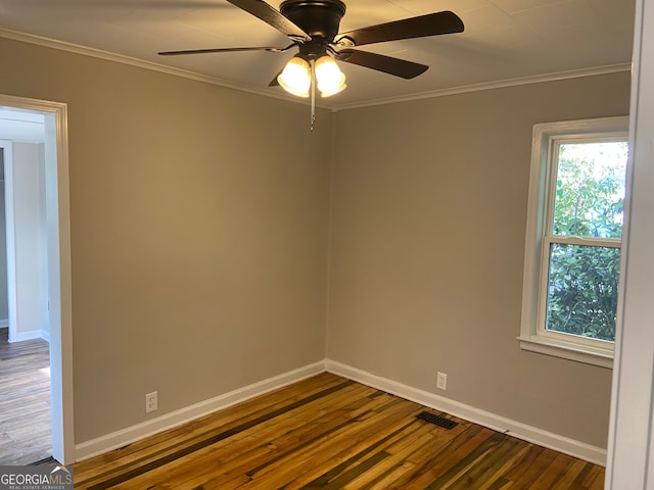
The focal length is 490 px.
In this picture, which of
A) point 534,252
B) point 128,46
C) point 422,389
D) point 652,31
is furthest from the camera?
point 422,389

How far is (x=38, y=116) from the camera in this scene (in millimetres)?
3971

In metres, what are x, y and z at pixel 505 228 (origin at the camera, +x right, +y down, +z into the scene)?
(1.22, -0.12, 3.38)

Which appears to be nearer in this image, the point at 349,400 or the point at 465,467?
the point at 465,467

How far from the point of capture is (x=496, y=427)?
350cm

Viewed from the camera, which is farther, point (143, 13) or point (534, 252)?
point (534, 252)

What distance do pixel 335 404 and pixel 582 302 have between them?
194 centimetres

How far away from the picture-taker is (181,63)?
3.04 metres

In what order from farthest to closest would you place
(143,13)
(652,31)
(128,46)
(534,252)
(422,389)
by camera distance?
(422,389)
(534,252)
(128,46)
(143,13)
(652,31)

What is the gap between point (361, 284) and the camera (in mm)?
4250

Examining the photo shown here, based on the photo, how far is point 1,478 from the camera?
2.68 meters

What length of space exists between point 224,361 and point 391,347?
1365 mm

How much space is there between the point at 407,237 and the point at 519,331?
109 cm

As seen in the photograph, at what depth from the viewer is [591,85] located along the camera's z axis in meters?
2.98

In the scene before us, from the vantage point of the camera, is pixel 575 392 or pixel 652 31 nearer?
pixel 652 31

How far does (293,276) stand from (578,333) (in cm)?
218

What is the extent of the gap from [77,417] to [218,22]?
2375 mm

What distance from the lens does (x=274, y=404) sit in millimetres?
3818

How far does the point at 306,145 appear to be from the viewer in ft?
13.6

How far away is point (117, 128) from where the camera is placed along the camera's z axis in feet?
9.73

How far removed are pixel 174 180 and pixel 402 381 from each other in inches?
93.7

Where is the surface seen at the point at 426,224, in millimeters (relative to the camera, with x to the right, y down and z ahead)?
(767, -161, 3785)

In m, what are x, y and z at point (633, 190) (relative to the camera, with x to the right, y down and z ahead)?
(0.34, -0.06, 0.55)
